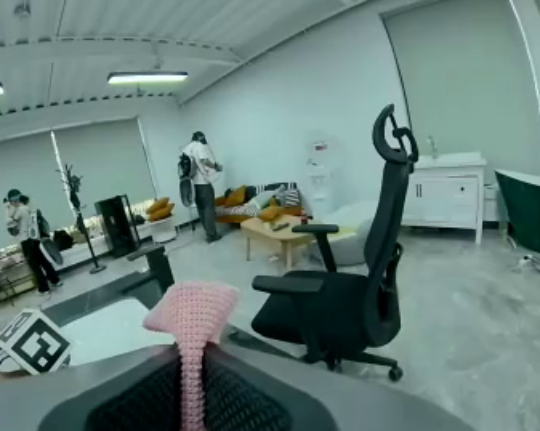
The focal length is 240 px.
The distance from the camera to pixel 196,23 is 240cm.
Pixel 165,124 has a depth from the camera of 453cm.
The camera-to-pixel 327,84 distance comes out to 315cm.
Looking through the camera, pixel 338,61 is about 298cm away.
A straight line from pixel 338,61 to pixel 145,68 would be 277cm long.
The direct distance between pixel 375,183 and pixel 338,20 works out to 214cm.
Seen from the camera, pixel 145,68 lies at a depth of 304cm.
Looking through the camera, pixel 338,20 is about 277cm away.
